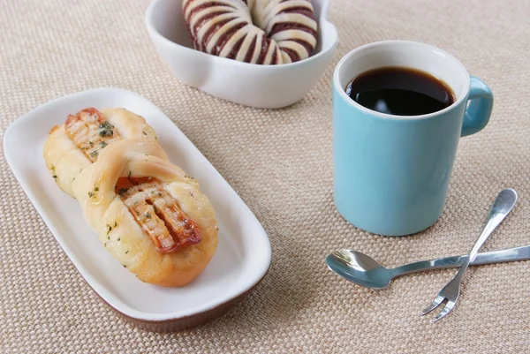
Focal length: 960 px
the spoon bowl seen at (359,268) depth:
54.8 cm
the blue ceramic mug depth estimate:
52.0 cm
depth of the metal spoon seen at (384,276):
54.4 cm
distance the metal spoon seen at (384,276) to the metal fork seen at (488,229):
7.3 cm
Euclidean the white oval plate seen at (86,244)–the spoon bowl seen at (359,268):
16.1 cm
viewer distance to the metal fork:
56.8 cm
